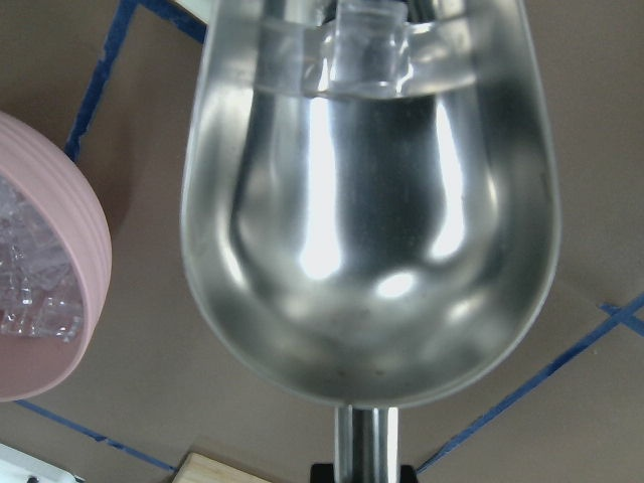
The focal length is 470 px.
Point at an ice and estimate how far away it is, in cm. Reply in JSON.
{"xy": [41, 299], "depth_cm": 29.8}
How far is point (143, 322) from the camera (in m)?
0.39
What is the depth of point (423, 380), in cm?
12.9
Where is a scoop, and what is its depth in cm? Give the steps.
Location: (369, 203)
Edges: (182, 241), (557, 241)
Size in the image = 557 − 182 = 375 px
True size ≈ 12.4 cm
Distance = focal length × true size ÷ size in the image = 470 × 12.4 ÷ 375 = 15.5 cm
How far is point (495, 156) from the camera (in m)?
0.17
